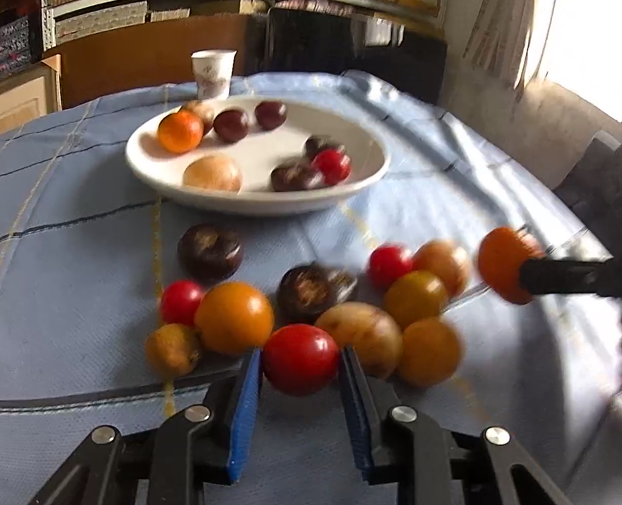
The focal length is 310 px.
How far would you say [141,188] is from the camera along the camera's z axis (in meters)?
0.257

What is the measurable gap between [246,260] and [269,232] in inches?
1.31

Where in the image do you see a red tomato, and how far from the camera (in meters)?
[300, 359], 0.110 meters

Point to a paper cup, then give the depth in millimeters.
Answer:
(213, 74), 435 millimeters

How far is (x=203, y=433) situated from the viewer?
2.72 inches

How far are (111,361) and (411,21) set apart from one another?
72.06 inches

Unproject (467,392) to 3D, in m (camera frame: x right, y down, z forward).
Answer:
(0.093, 0.080, 0.154)

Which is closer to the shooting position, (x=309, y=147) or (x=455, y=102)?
(x=309, y=147)

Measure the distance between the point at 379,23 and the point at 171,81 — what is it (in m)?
0.951

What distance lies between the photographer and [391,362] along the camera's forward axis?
0.449 feet

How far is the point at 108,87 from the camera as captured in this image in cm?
93.8

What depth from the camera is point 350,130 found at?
1.154 feet

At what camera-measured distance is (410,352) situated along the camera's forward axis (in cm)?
14.4

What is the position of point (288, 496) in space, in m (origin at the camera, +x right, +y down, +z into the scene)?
(-0.009, 0.104, 0.105)

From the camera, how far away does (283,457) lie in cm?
11.9

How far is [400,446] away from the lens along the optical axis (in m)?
0.067

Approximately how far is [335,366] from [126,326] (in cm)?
12.5

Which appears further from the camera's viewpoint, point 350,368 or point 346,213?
point 346,213

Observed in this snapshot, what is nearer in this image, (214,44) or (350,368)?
(350,368)
